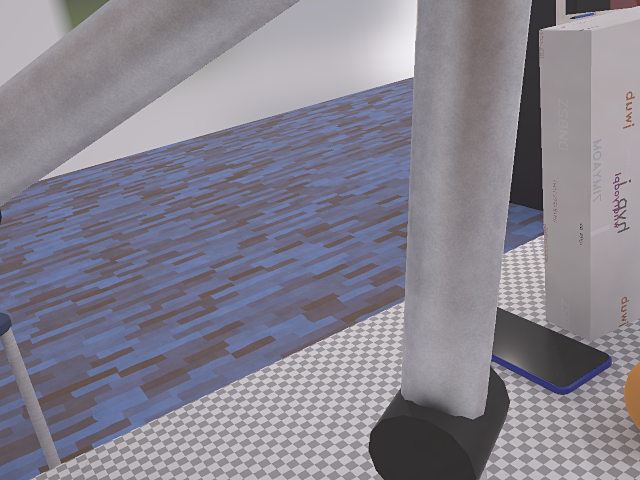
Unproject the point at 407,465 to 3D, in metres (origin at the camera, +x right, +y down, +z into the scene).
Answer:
(0.050, 0.128, 0.381)

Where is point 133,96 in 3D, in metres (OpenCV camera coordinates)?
(-0.090, -0.069, 0.322)

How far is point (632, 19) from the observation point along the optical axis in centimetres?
55.1

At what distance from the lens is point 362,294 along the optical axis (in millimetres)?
2332

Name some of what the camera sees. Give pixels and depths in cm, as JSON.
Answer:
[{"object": "phone", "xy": [545, 354], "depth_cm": 61.8}]

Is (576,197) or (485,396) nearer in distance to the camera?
(485,396)

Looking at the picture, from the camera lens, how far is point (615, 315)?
0.645m

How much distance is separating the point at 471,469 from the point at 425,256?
12.1 centimetres

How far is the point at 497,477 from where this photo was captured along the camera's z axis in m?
0.498

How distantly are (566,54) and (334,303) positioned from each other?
1.787 meters

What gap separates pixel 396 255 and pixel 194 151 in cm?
251.0

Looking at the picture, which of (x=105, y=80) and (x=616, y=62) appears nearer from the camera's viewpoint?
(x=105, y=80)

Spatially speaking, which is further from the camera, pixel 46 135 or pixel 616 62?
pixel 616 62

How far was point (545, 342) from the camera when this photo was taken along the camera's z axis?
0.636 metres

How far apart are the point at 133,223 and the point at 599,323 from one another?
3.050m

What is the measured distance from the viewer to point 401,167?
11.902ft

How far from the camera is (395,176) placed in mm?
3498

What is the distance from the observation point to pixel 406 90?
5590 mm
